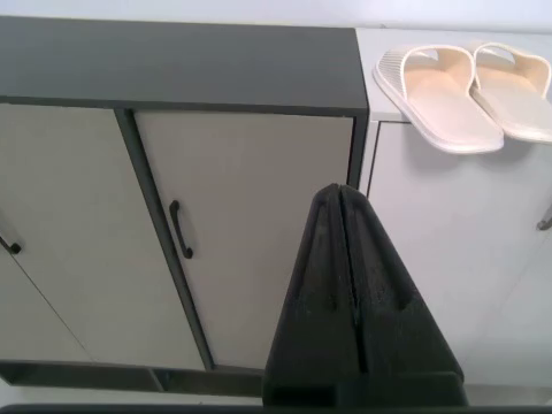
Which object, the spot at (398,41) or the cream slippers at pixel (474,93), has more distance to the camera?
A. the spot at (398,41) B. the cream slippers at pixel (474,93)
A.
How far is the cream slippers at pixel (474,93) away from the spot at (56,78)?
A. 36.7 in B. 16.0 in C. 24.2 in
B.
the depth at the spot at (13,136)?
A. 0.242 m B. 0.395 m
B.
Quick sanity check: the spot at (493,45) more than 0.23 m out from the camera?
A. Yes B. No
A.
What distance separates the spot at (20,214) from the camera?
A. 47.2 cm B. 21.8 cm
A.
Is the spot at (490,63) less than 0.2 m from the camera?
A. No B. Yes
A.
